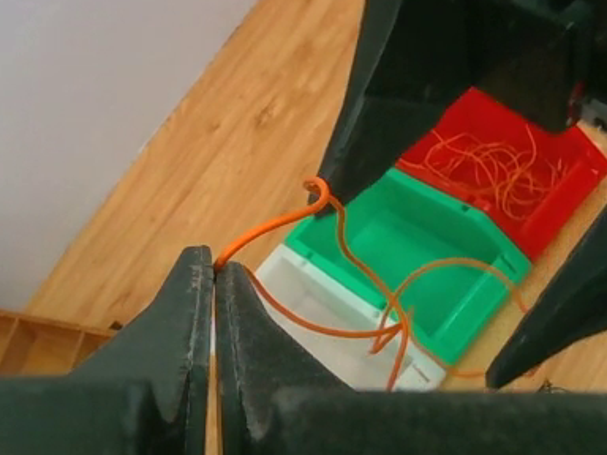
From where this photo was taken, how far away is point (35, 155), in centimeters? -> The depth is 78.9 cm.
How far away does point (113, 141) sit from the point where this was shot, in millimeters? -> It's roughly 876 mm from the lens.
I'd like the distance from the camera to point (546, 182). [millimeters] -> Maybe 653 mm.
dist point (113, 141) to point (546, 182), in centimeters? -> 52.6 cm
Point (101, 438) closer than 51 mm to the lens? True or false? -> True.
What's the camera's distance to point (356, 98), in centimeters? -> Roughly 22.1 cm from the viewpoint.
